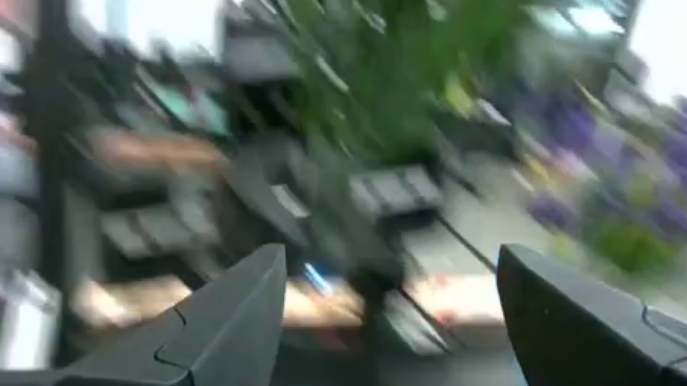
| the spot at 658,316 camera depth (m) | 0.069 |
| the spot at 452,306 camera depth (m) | 0.713 |
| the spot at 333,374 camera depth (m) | 0.567 |
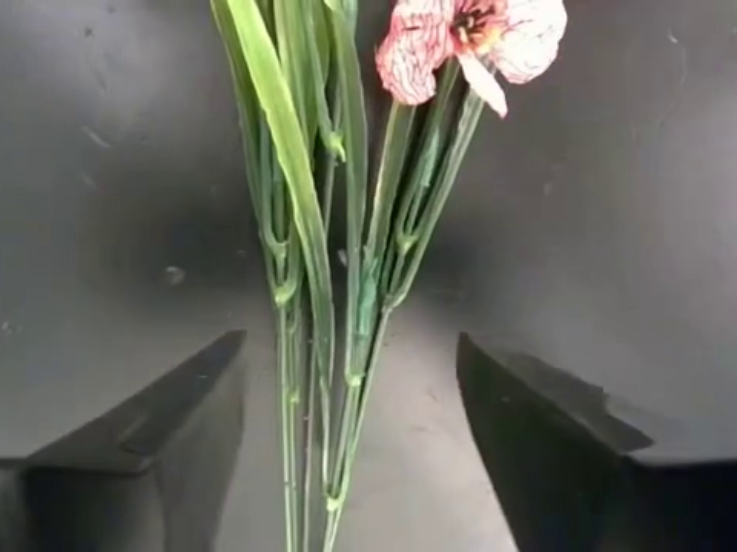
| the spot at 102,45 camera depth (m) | 0.110 |
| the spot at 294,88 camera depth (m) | 0.105 |
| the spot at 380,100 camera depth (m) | 0.117 |
